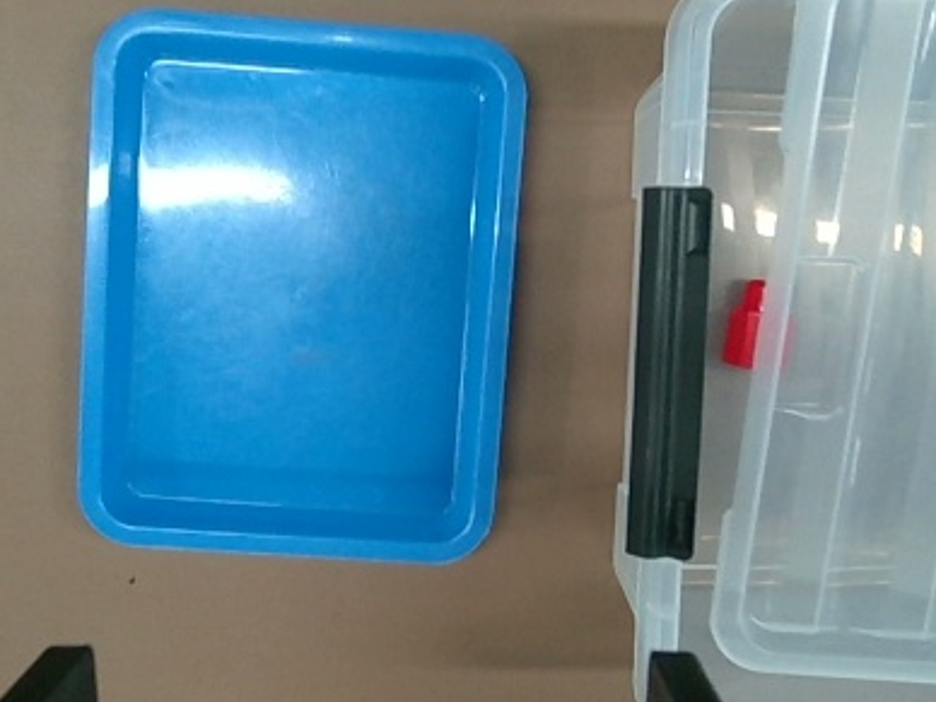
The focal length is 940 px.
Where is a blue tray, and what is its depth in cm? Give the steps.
Location: (307, 184)
Edge pixels: (281, 554), (313, 24)
Apparent size = √((313 - 281)² + (554 - 24)²) = 531 px
Physical size ≈ 33.1 cm
Depth = focal length × physical size / apparent size = 940 × 33.1 / 531 = 58.6 cm
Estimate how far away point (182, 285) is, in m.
0.602
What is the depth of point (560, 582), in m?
0.638
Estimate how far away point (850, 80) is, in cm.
42.8
